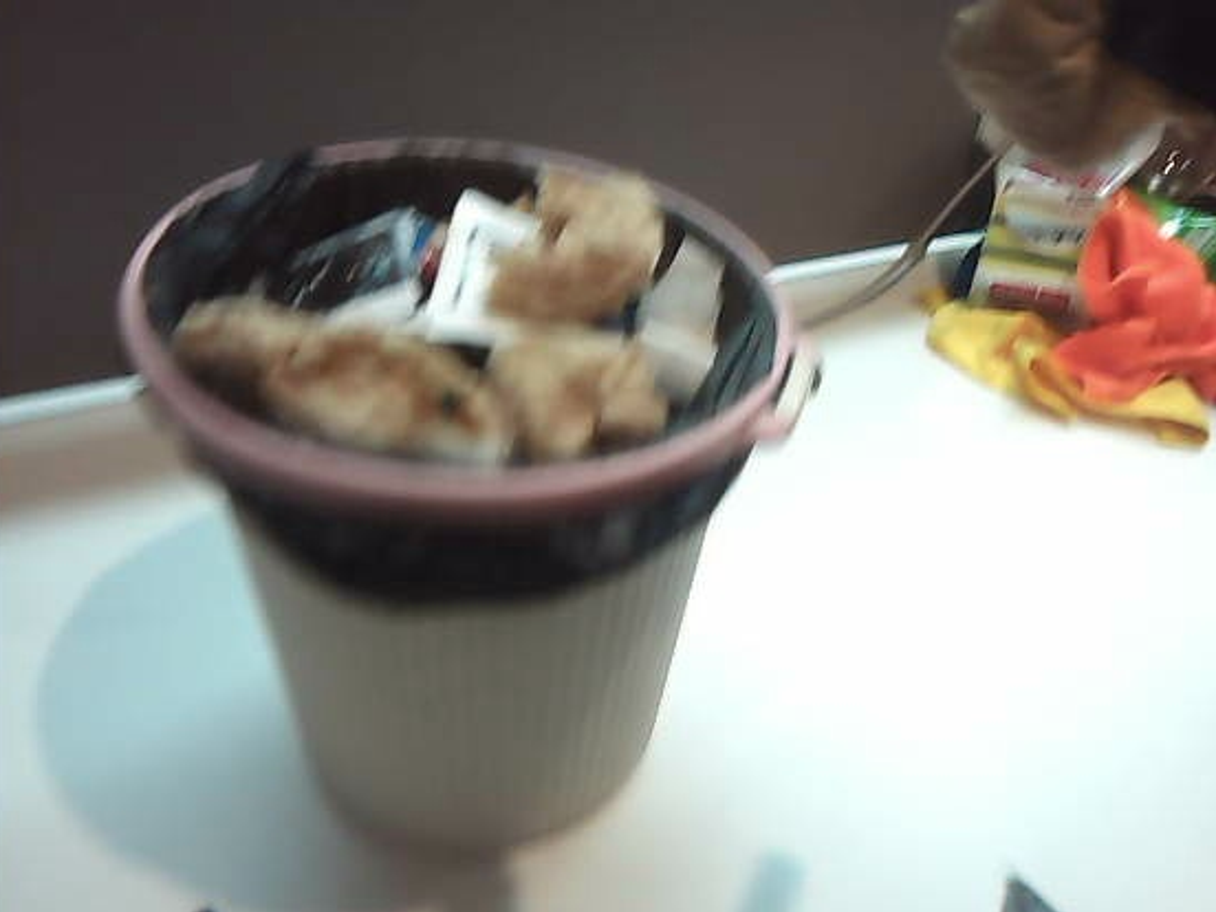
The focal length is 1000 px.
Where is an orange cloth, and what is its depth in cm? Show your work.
Position in the image: (1148, 298)
Edge pixels: (1085, 384), (1200, 260)
Size in the image = √((1200 - 1085)² + (384 - 260)²) = 169 px
True size ≈ 15.3 cm
Distance from the camera = focal length · true size / size in the image = 1000 · 15.3 / 169 = 90.5 cm
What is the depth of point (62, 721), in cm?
52.7
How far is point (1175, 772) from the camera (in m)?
0.597
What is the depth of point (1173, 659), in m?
0.669
